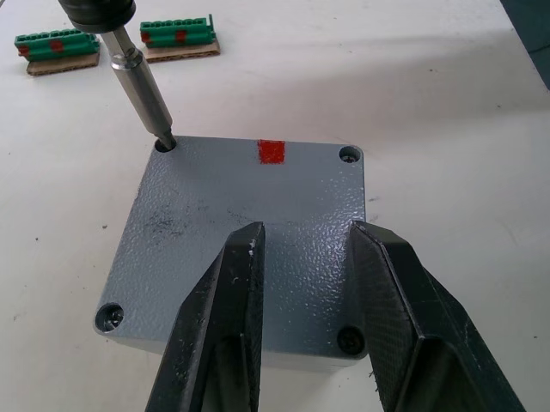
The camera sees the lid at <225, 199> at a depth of 10.8cm.
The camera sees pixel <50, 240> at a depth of 15.8cm.
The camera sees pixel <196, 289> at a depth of 7.1cm.
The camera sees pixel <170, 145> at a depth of 11.5cm.
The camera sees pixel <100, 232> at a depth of 15.9cm.
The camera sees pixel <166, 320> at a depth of 8.9cm.
